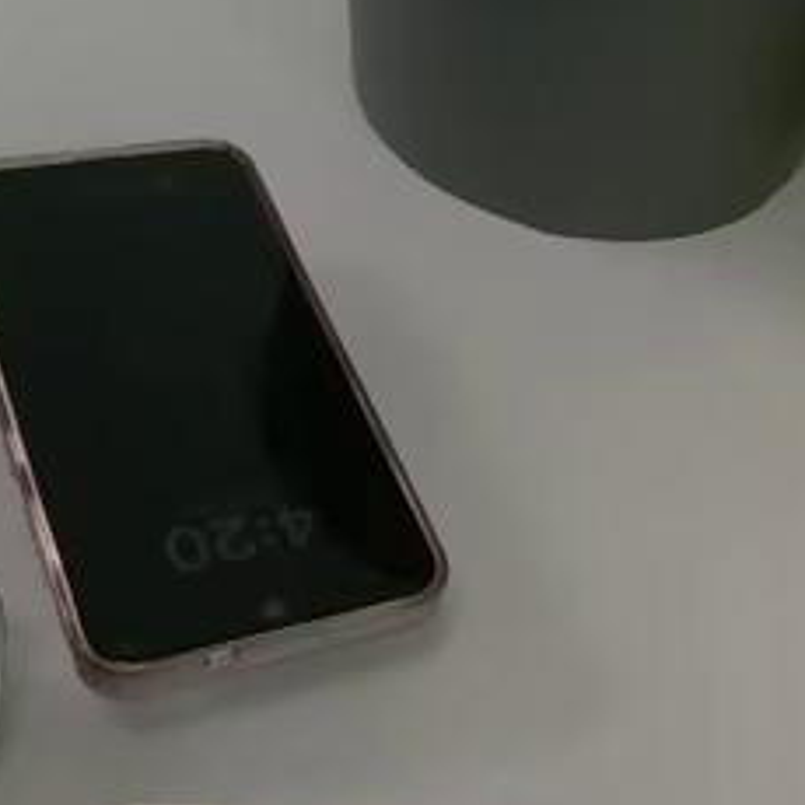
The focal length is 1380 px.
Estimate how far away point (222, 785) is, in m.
0.30
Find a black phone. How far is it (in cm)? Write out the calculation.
Location: (180, 432)
Endpoints: (11, 450), (342, 346)
Span in pixels = √((342 - 11)² + (450 - 346)²) = 347 px
Actual span ≈ 7.9 cm
Depth = focal length × actual span / span in pixels = 1380 × 7.9 / 347 = 31.4 cm
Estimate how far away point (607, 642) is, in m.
0.34
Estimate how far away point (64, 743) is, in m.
0.30
